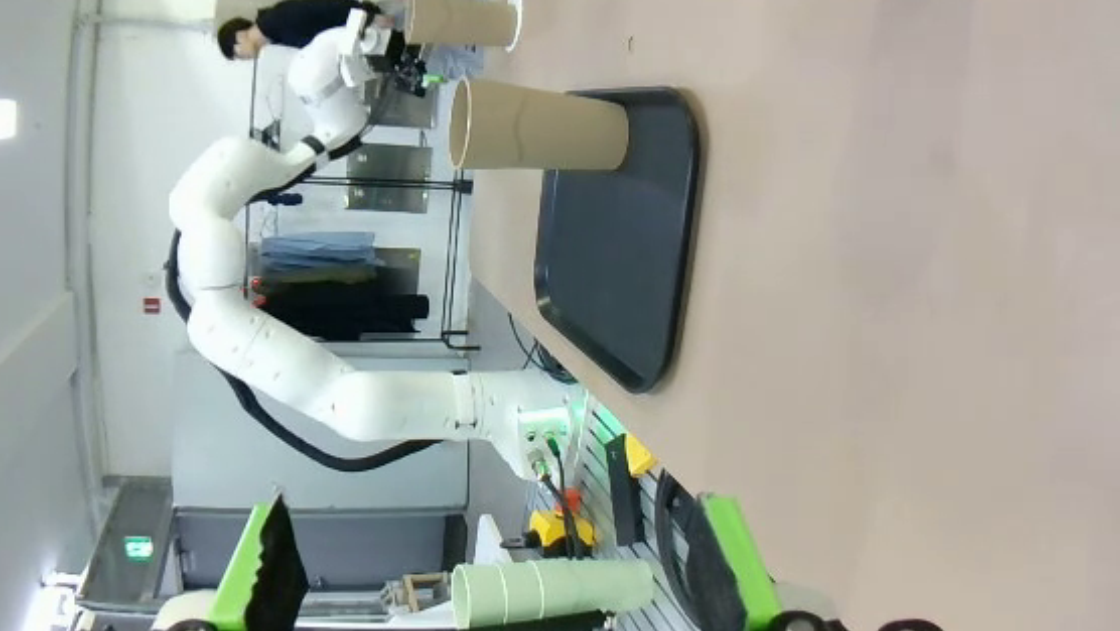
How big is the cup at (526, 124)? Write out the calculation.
Actual size ≈ 16.8 cm
Endpoints: (450, 123), (627, 126)
Size in the image = √((627 - 450)² + (126 - 123)²) = 177 px
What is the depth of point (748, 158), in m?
0.486
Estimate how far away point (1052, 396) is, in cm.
24.9
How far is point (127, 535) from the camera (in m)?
4.408
